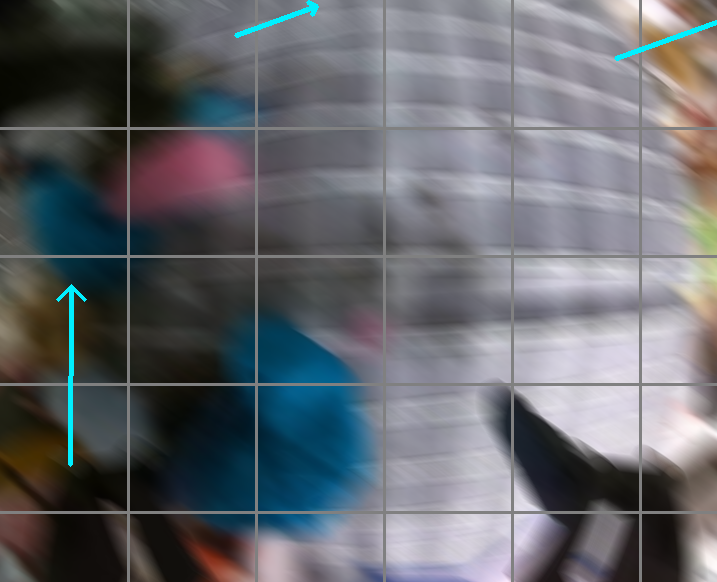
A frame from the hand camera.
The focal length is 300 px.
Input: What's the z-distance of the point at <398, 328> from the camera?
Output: Maybe 119 millimetres.
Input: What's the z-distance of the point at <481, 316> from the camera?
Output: It's about 117 millimetres away.
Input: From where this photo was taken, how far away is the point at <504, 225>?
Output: It's 116 millimetres away.
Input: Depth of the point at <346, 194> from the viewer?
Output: Around 119 millimetres.
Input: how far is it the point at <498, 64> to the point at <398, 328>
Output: I get 143 millimetres.
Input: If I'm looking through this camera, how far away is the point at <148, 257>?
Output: Its depth is about 127 millimetres.
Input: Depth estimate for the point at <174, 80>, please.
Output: 126 millimetres from the camera.
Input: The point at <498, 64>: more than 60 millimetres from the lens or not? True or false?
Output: True.
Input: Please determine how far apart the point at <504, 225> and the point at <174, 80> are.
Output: Estimated: 201 millimetres.
